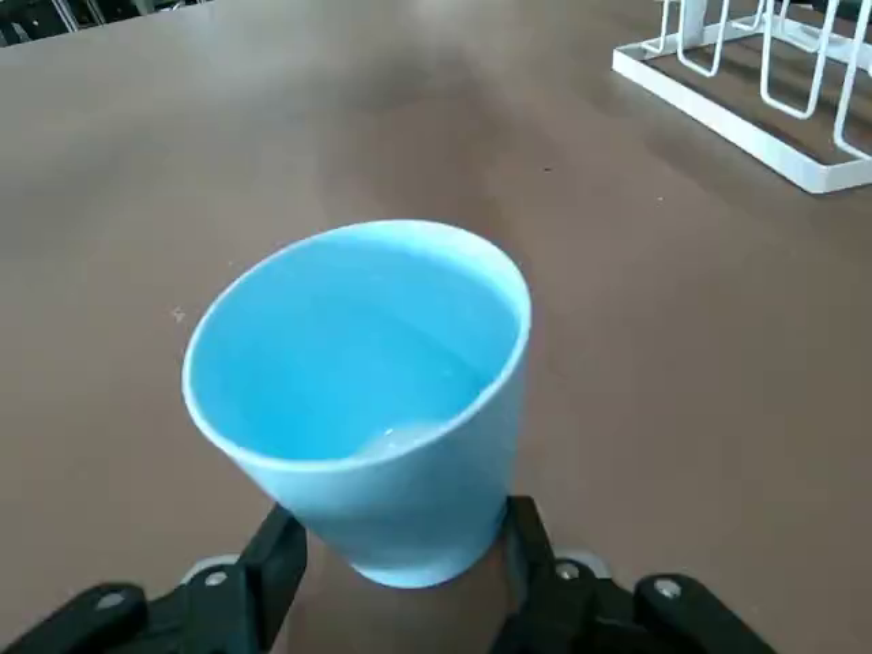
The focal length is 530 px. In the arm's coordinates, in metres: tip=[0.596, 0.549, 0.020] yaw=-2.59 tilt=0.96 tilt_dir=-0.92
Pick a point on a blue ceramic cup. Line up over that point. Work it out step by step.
Blue ceramic cup: at (397, 395)
Going straight down, the gripper lands at: (416, 534)
Offset right in the image: about 0.001 m
Offset up in the image: about 0.023 m
Image right, in the arm's axes = (cos(yaw), sin(yaw)) = (cos(-2.59), sin(-2.59)) = (-0.852, -0.524)
Image up, in the arm's axes = (-sin(yaw), cos(yaw)) = (0.524, -0.852)
Move = offset right * image right + offset up * image up = 0.001 * (-0.852, -0.524) + 0.023 * (0.524, -0.852) = (0.011, -0.020) m
New position = tip + move = (0.596, 0.549) + (0.011, -0.020) = (0.607, 0.529) m
Distance to move = sqrt(0.011^2 + (-0.020)^2) = 0.023 m
Already lined up (within 0.02 m)? 0.023 >= 0.02, so no
